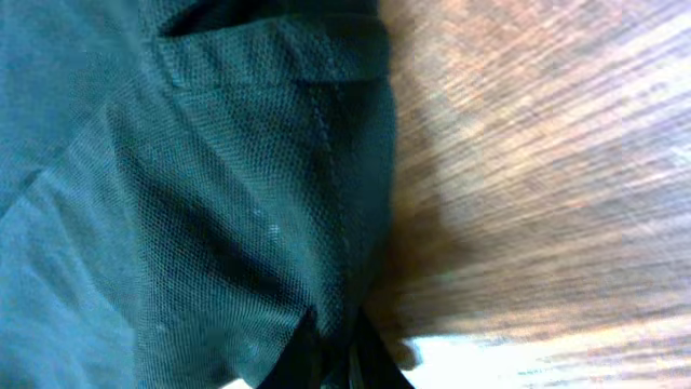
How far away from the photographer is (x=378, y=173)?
0.074 m

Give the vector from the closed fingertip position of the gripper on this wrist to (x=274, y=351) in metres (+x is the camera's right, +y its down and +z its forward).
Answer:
(-0.019, 0.010, 0.004)

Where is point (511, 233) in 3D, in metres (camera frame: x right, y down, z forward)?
(0.034, 0.008, 0.070)

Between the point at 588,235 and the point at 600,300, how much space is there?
1.4 cm

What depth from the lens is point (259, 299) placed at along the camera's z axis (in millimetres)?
92

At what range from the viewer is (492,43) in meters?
0.060

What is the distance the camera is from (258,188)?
0.079m

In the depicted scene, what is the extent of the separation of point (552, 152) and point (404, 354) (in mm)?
64

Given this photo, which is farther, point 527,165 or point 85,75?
point 85,75

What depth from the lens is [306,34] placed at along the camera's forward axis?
2.51 inches

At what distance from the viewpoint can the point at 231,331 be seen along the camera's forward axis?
10.1 cm

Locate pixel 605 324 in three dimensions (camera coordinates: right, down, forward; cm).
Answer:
(5.2, 2.6, 6.8)

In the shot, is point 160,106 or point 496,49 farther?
point 160,106

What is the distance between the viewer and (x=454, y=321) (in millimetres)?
84

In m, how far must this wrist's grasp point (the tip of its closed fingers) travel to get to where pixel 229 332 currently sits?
0.034

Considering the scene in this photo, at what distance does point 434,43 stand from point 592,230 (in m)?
0.045

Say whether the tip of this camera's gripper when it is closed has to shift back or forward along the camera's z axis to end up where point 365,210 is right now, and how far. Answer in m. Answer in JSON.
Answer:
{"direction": "back", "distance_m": 0.020}

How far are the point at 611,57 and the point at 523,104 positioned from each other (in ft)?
0.045

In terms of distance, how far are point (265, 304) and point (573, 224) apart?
73mm

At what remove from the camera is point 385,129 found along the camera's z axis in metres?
0.071

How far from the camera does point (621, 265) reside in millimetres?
63

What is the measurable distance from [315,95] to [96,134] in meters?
0.079

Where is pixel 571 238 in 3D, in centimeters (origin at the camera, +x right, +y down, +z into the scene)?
(4.3, 0.8, 6.6)

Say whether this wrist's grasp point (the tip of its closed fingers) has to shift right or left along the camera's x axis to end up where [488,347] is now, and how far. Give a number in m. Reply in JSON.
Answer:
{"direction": "right", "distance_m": 0.035}

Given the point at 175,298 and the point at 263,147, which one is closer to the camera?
the point at 263,147
